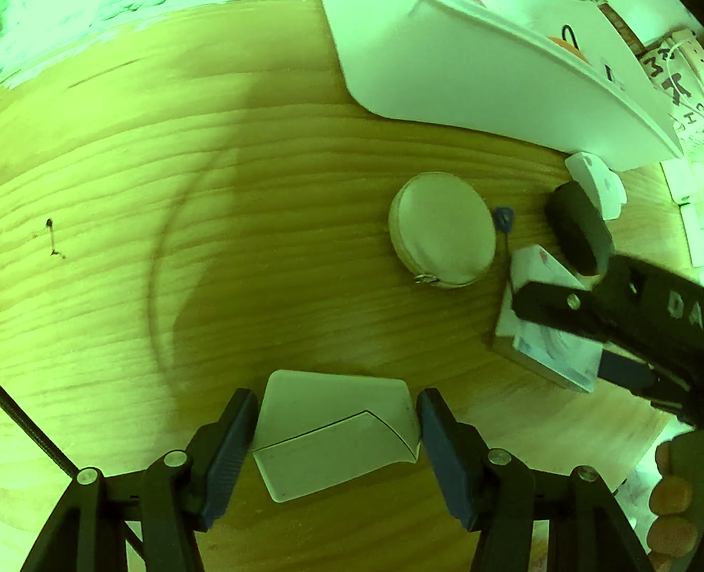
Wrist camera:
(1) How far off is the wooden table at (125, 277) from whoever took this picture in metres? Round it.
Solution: 0.11 m
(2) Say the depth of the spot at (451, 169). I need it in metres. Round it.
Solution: 0.16 m
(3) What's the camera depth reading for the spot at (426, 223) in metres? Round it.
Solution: 0.13 m
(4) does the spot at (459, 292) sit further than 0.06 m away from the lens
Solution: yes
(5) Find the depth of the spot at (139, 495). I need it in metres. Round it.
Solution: 0.06 m
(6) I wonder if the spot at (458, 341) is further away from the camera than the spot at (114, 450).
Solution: yes
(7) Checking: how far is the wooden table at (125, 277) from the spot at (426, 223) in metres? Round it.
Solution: 0.13 m
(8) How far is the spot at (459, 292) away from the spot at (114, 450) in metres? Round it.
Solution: 0.18 m
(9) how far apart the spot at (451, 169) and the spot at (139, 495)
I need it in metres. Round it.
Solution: 0.19 m
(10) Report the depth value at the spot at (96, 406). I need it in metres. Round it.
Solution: 0.10 m
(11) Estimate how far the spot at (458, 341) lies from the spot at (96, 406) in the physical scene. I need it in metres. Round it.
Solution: 0.17 m
